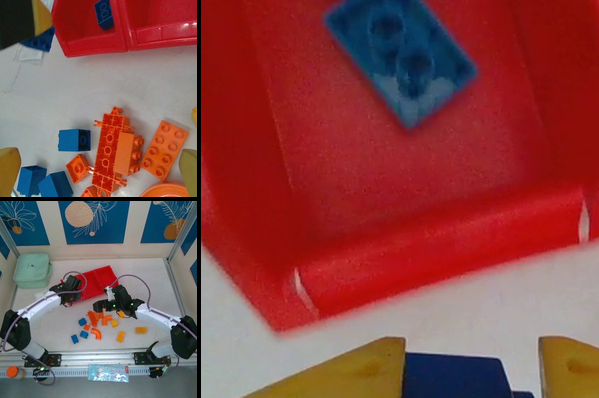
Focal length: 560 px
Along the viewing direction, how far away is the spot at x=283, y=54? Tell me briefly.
Depth: 21.1 centimeters.
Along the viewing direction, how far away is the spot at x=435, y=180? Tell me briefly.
Depth: 21.0 centimeters.
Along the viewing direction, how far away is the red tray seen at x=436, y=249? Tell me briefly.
Depth: 17.5 centimeters.
